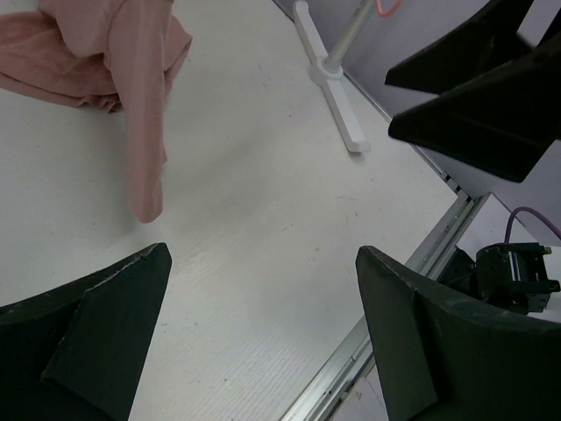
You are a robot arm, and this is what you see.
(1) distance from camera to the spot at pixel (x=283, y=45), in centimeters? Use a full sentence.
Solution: Measured from the camera, the spot at pixel (x=283, y=45) is 65.5 centimeters away.
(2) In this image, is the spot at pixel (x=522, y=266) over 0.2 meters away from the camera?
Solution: Yes.
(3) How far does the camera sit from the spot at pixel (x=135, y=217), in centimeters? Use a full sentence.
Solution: The camera sees the spot at pixel (x=135, y=217) at a depth of 40.0 centimeters.
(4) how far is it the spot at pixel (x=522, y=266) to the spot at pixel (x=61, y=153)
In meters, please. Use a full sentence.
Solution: A string stretched from the spot at pixel (x=522, y=266) to the spot at pixel (x=61, y=153) would measure 0.565 meters.
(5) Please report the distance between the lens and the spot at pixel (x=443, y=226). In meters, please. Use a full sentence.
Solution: In camera coordinates, the spot at pixel (x=443, y=226) has a depth of 0.599 meters.
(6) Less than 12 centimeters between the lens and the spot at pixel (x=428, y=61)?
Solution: No.
